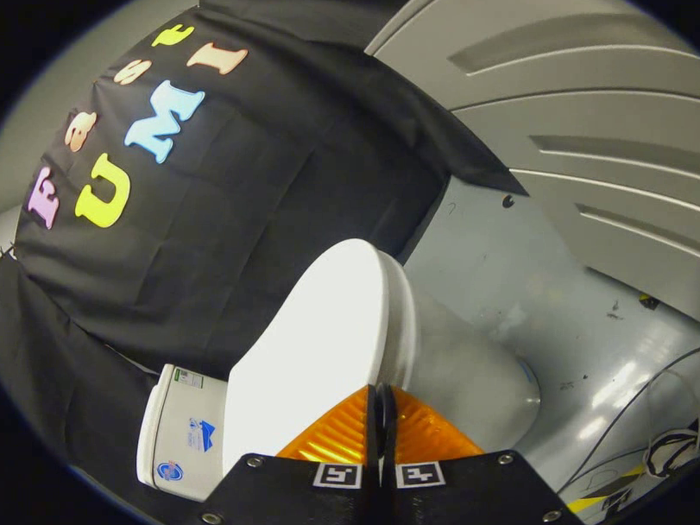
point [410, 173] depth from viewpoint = 107.0 cm
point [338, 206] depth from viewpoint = 104.8 cm
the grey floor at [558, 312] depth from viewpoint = 43.0 cm
